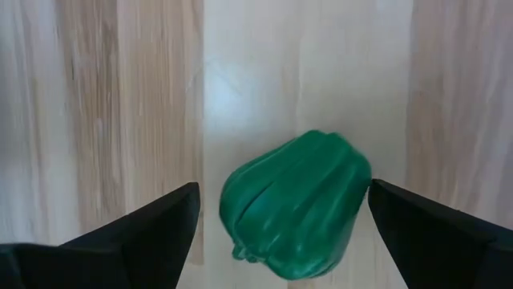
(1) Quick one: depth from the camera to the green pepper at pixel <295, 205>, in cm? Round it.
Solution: Looks like 9cm.
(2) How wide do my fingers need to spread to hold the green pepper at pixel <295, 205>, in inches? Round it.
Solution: My estimate is 2in.
